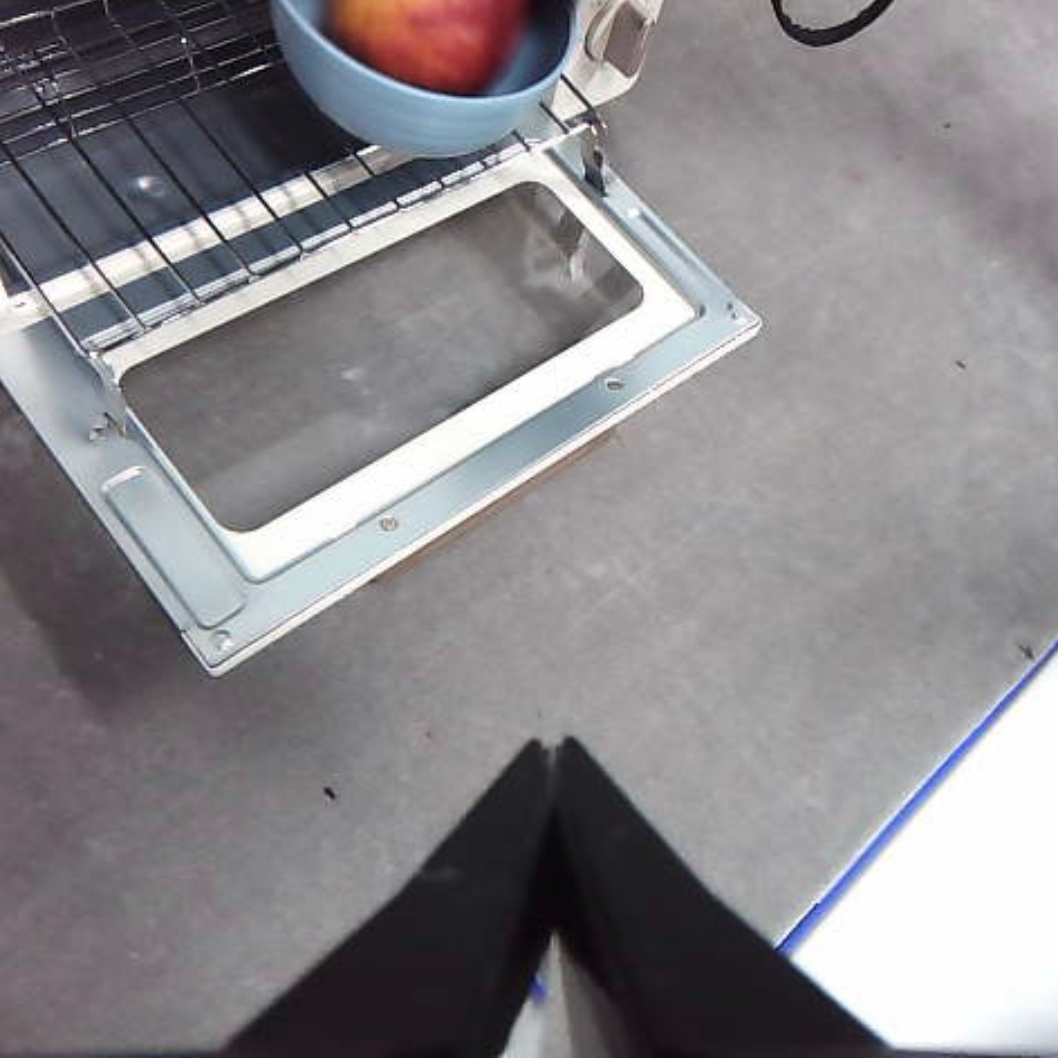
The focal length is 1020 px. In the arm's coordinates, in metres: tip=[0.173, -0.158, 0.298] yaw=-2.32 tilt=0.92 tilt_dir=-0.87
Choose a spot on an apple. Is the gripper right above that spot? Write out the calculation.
Apple: pixel (440, 36)
Spot straight below the gripper: (437, 1022)
Error right in the image ~ -0.025 m
Error up in the image ~ 0.338 m
Image right, in the arm's axes = (cos(yaw), sin(yaw)) = (cos(-2.32), sin(-2.32)) = (-0.681, -0.732)
Image up, in the arm's axes = (-sin(yaw), cos(yaw)) = (0.732, -0.681)
Move = error right * image right + error up * image up = -0.025 * (-0.681, -0.732) + 0.338 * (0.732, -0.681) = (0.264, -0.212) m
New position = tip + move = (0.173, -0.158) + (0.264, -0.212) = (0.437, -0.370) m
Distance to move = sqrt(0.264**2 + (-0.212)**2) = 0.339 m
Lined up (within 0.02 m)? 0.339 >= 0.02, so no
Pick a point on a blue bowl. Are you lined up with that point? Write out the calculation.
Blue bowl: pixel (406, 117)
Spot straight below the gripper: (437, 1022)
Error right in the image ~ -0.036 m
Error up in the image ~ 0.298 m
Image right, in the arm's axes = (cos(yaw), sin(yaw)) = (cos(-2.32), sin(-2.32)) = (-0.681, -0.732)
Image up, in the arm's axes = (-sin(yaw), cos(yaw)) = (0.732, -0.681)
Move = error right * image right + error up * image up = -0.036 * (-0.681, -0.732) + 0.298 * (0.732, -0.681) = (0.243, -0.177) m
New position = tip + move = (0.173, -0.158) + (0.243, -0.177) = (0.416, -0.335) m
Distance to move = sqrt(0.243**2 + (-0.177)**2) = 0.301 m
Lined up (within 0.02 m)? 0.301 >= 0.02, so no
